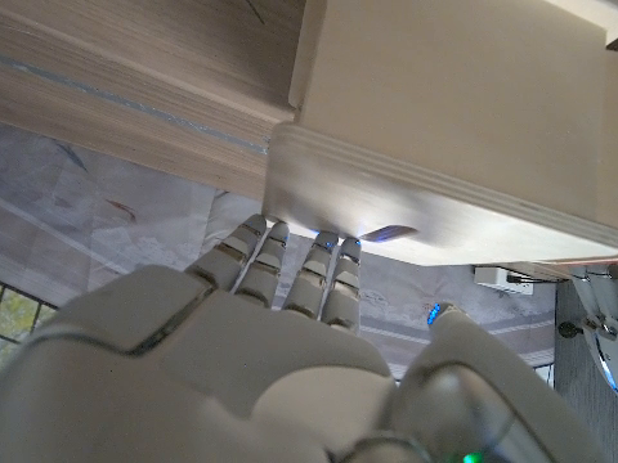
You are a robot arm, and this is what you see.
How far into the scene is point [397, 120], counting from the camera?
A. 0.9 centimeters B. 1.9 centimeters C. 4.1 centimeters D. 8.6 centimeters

D

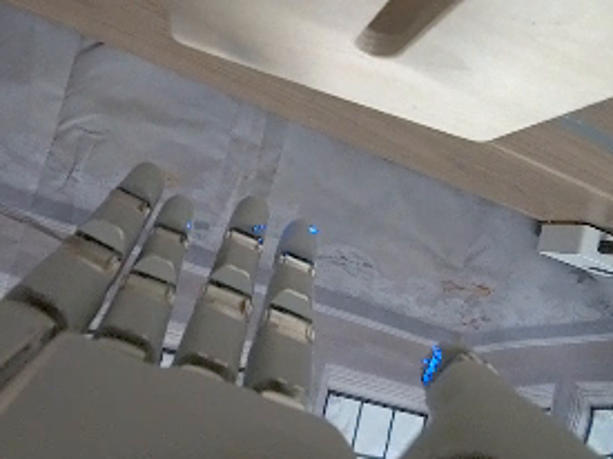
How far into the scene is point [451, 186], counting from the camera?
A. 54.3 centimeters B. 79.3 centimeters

B

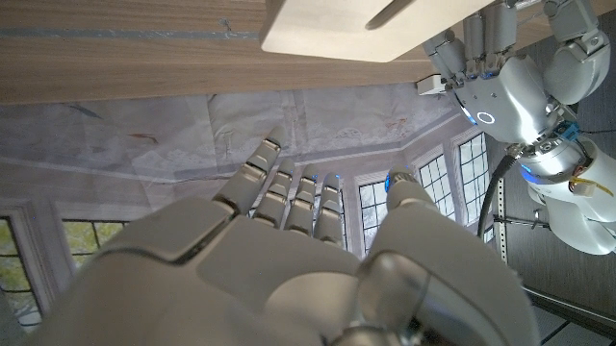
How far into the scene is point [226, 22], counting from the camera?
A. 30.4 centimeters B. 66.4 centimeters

A

